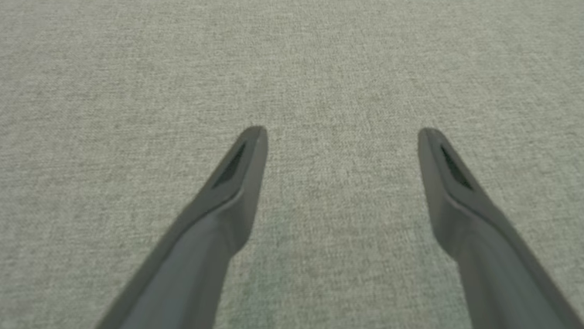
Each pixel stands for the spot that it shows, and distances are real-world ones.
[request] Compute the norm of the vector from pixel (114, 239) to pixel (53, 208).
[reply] 2.7cm
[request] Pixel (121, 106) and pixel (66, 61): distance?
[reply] 5.1cm
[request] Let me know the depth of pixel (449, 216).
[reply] 8.2cm
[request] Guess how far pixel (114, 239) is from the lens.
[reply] 12.8cm
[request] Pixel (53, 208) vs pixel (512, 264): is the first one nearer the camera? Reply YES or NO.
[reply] NO
